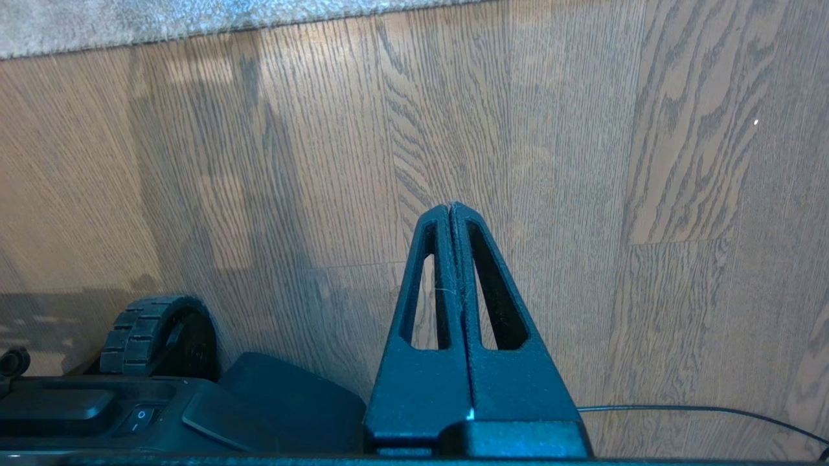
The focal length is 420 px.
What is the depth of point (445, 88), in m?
0.42
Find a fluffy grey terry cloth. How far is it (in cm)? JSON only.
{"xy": [47, 26], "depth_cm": 40.6}
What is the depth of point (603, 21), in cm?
38.8
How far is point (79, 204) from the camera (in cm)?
49.8
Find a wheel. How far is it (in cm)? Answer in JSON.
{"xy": [159, 343], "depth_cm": 45.2}
